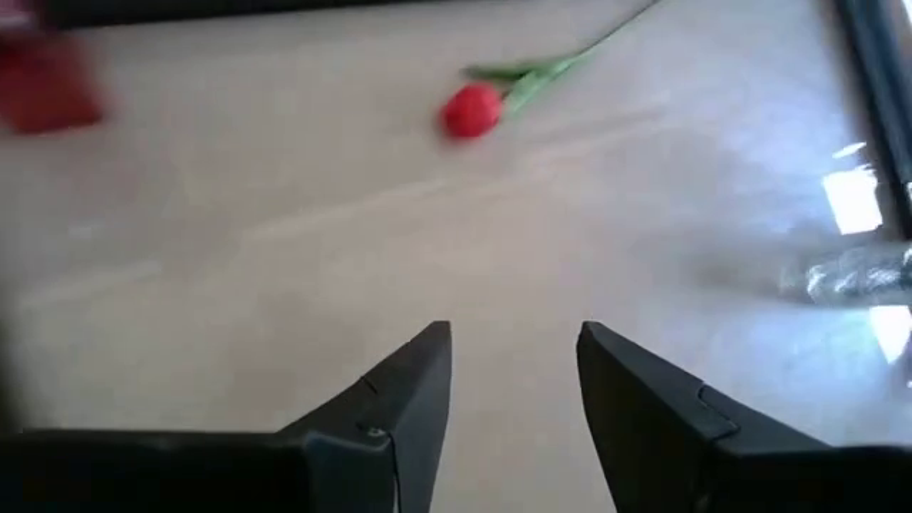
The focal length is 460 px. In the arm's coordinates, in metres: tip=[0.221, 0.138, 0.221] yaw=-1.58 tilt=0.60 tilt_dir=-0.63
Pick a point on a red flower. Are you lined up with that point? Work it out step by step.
Red flower: at (470, 114)
Spot straight below the gripper: (357, 327)
Gap right in the picture ~ 0.076 m
Gap up in the picture ~ 0.156 m
Picture right, in the arm's axes = (cos(yaw), sin(yaw)) = (cos(-1.58), sin(-1.58)) = (-0.009, -1.000)
Picture up, in the arm's axes = (-sin(yaw), cos(yaw)) = (1.000, -0.009)
Move = gap right * picture right + gap up * picture up = 0.076 * (-0.009, -1.000) + 0.156 * (1.000, -0.009) = (0.155, -0.077) m
New position = tip + move = (0.221, 0.138) + (0.155, -0.077) = (0.376, 0.061) m
Length of the move = sqrt(0.155**2 + (-0.077)**2) = 0.173 m
Lined up (within 0.02 m)? 0.173 >= 0.02, so no
